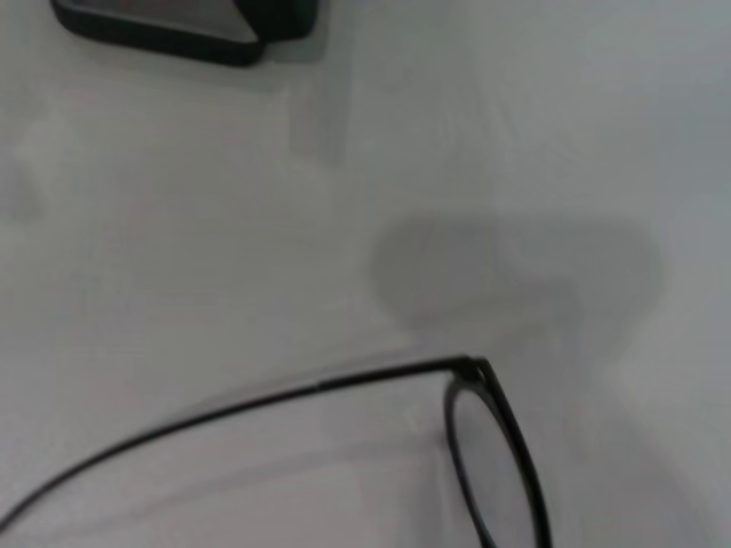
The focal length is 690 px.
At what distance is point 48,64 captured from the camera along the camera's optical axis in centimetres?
27.6

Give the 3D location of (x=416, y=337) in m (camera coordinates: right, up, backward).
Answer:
(0.018, -0.026, -0.286)

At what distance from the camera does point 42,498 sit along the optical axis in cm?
24.6

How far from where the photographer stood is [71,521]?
0.811ft

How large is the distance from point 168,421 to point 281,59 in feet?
0.50

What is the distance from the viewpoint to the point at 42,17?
0.28m

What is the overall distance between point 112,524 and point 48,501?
0.02 metres

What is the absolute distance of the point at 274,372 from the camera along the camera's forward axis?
272 millimetres

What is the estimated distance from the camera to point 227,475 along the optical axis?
0.856 feet

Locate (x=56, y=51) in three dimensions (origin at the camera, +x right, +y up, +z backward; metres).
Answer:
(-0.125, 0.089, -0.276)

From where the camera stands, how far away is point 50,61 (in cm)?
27.6

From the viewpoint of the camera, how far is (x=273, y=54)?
289 millimetres

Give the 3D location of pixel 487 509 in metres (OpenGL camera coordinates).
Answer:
(0.045, -0.094, -0.278)

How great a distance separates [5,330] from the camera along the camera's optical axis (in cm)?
25.7
